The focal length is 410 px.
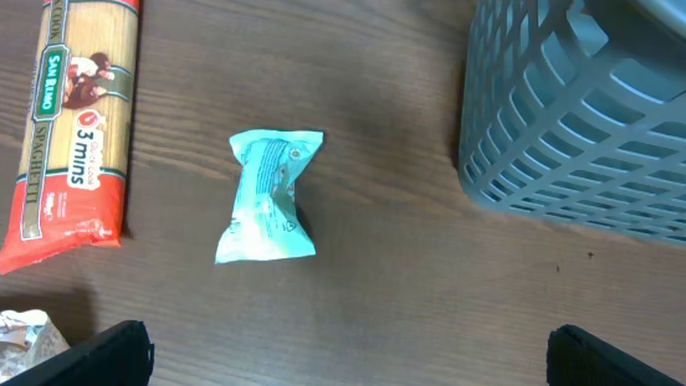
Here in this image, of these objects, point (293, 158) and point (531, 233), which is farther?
point (531, 233)

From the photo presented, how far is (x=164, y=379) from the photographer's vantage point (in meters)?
0.32

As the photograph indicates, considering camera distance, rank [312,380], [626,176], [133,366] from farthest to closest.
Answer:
[312,380] → [626,176] → [133,366]

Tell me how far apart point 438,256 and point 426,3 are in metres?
0.30

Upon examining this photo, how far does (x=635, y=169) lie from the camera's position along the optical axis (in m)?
0.22

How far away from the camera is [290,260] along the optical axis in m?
0.36

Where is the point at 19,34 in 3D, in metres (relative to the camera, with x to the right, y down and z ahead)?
(-0.326, -0.160, 0.413)

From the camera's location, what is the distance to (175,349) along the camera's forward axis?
1.072 ft

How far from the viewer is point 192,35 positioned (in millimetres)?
429

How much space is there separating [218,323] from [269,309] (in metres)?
0.04

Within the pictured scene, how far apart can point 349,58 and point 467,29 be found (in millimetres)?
145

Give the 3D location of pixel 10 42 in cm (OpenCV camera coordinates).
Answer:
(-33.2, -15.0, 40.9)

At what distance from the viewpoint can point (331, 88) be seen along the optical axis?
1.379 ft

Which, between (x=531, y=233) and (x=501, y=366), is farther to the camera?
(x=531, y=233)

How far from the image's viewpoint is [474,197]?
377mm

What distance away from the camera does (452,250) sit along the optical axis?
373 millimetres

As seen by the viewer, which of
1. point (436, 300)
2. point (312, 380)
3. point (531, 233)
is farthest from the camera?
point (531, 233)

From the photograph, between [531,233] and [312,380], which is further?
[531,233]

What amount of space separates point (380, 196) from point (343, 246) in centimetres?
6.0

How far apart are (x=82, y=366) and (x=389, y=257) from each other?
1.008 feet

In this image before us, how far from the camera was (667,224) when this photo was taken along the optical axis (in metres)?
0.31

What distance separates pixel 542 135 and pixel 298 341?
0.24m

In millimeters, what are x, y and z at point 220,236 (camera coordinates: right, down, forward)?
(-109, 39, 360)
